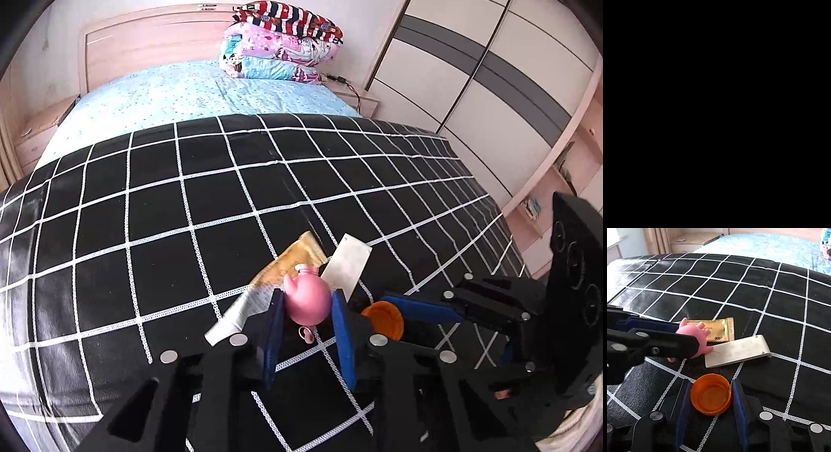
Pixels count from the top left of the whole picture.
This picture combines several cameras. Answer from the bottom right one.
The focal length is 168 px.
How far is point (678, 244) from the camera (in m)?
1.526
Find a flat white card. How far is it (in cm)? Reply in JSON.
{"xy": [738, 351], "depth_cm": 14.4}
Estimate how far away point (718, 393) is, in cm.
11.5
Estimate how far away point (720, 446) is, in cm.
10.3
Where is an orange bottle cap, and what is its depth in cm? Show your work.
Location: (711, 394)
Endpoints: (710, 373), (710, 415)
Apparent span = 415 - 373 = 42 px
Real span ≈ 3.0 cm
Depth = focal length × real span / apparent span = 168 × 3.0 / 42 = 12.0 cm
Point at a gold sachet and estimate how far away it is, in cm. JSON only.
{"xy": [719, 330], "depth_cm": 16.6}
